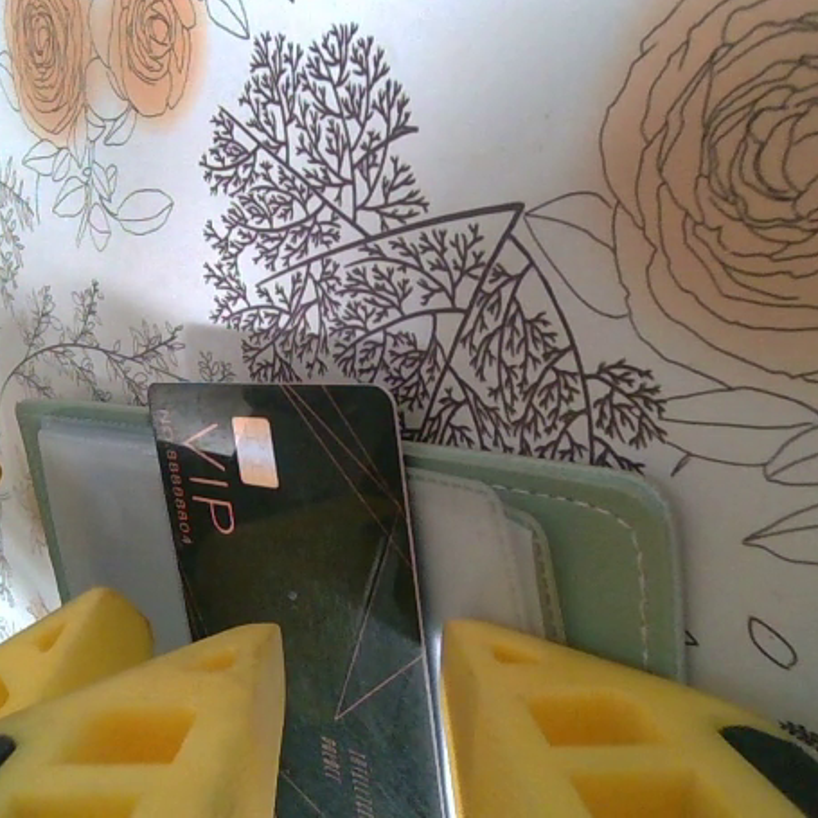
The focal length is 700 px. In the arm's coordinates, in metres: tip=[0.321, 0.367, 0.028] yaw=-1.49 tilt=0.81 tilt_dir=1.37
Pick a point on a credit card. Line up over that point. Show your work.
Credit card: at (284, 484)
Going straight down, the gripper lands at: (399, 632)
Error right in the picture ≈ -0.020 m
Error up in the picture ≈ 0.019 m
Picture right, in the arm's axes = (cos(yaw), sin(yaw)) = (cos(-1.49), sin(-1.49)) = (0.081, -0.997)
Picture up, in the arm's axes = (-sin(yaw), cos(yaw)) = (0.997, 0.081)
Move = error right · picture right + error up · picture up = -0.020 · (0.081, -0.997) + 0.019 · (0.997, 0.081) = (0.017, 0.021) m
New position = tip + move = (0.321, 0.367) + (0.017, 0.021) = (0.338, 0.388) m
Length of the move = √(0.017² + 0.021²) = 0.027 m
Already lined up (within 0.02 m)? 0.027 ≥ 0.02, so no
